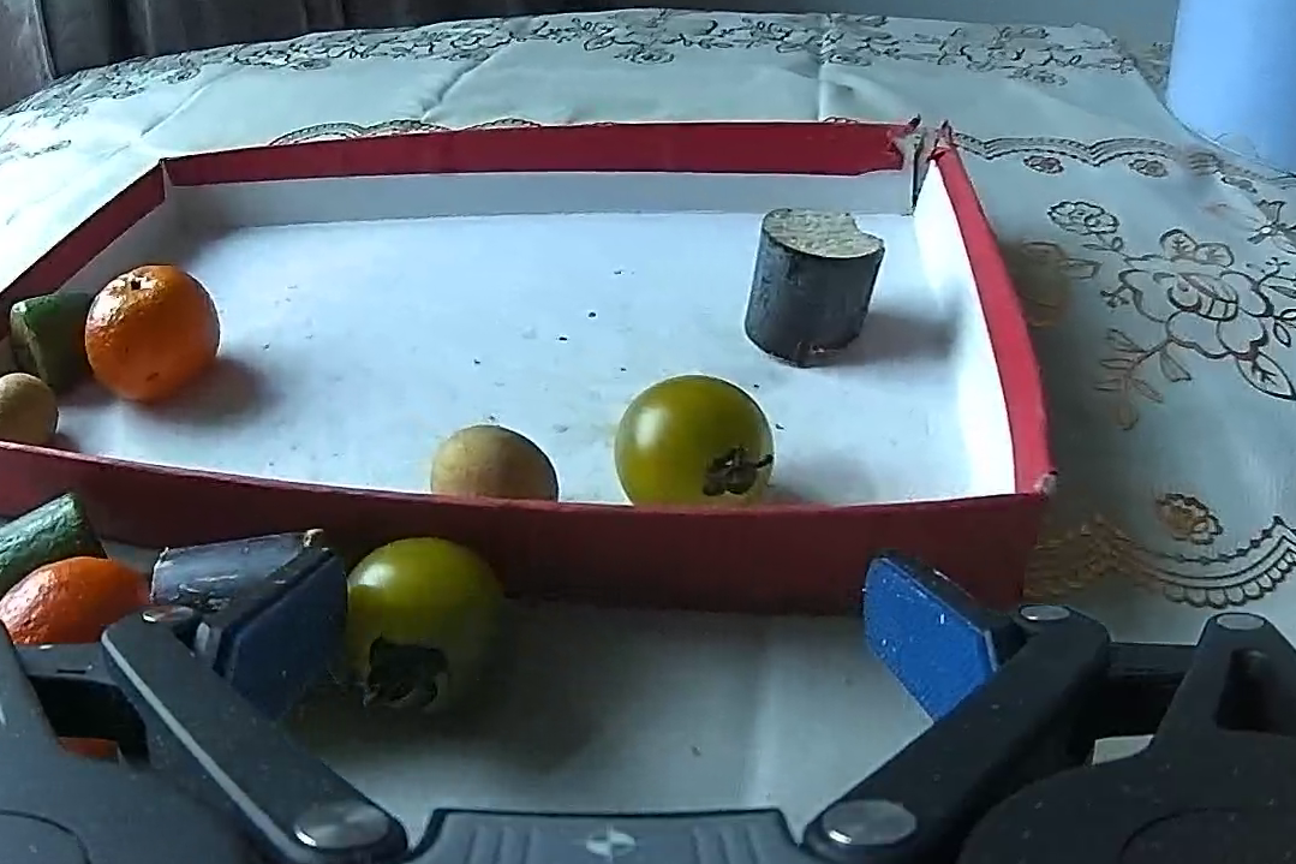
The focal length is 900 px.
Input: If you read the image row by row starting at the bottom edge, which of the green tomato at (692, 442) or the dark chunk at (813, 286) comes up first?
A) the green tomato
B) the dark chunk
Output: A
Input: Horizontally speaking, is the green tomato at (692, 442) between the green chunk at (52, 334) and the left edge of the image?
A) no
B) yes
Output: A
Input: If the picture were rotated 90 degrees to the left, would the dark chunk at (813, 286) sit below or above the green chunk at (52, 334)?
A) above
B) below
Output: A
